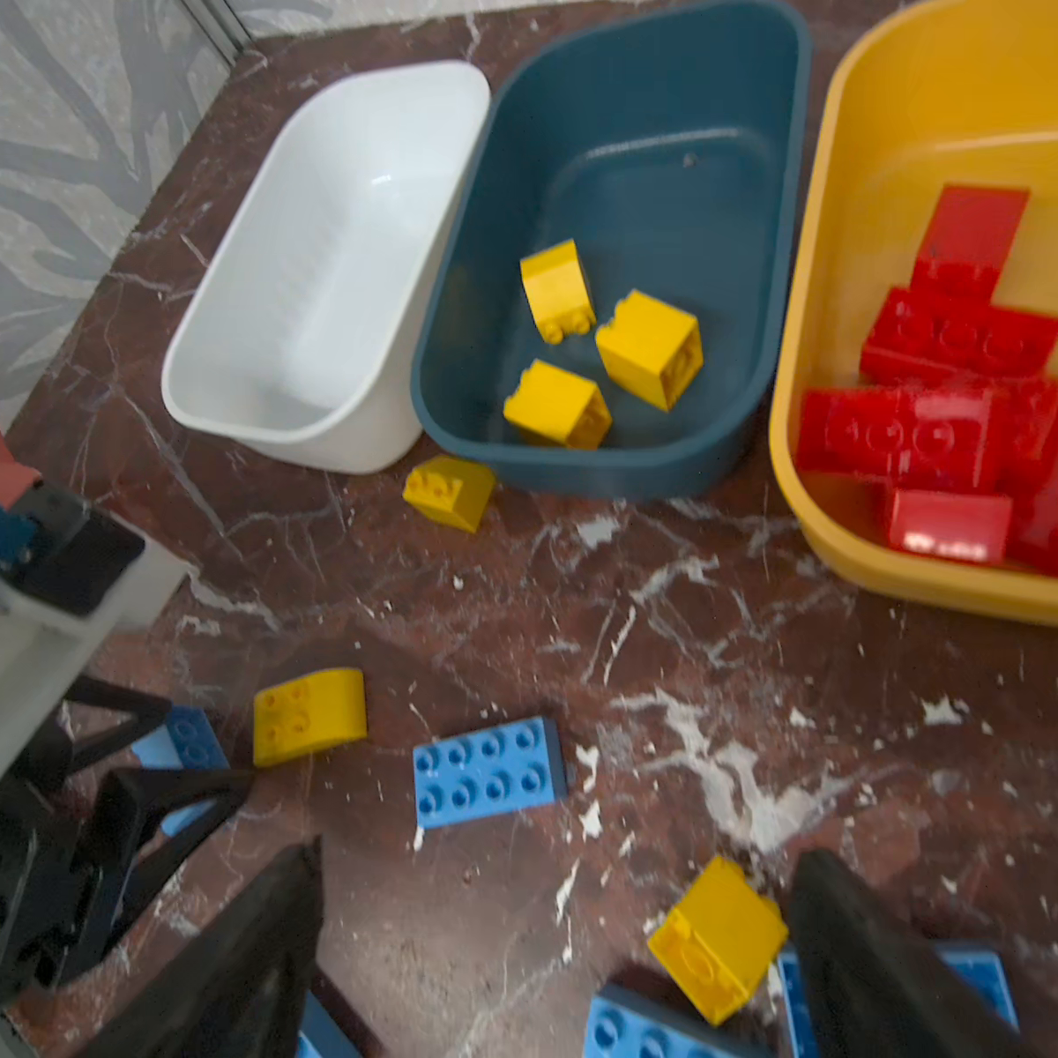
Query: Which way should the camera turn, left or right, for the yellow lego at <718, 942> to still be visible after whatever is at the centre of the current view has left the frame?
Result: right
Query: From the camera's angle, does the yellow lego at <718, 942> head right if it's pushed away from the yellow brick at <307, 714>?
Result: yes
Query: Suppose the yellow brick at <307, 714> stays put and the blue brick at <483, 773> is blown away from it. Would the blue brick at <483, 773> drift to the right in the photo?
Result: yes
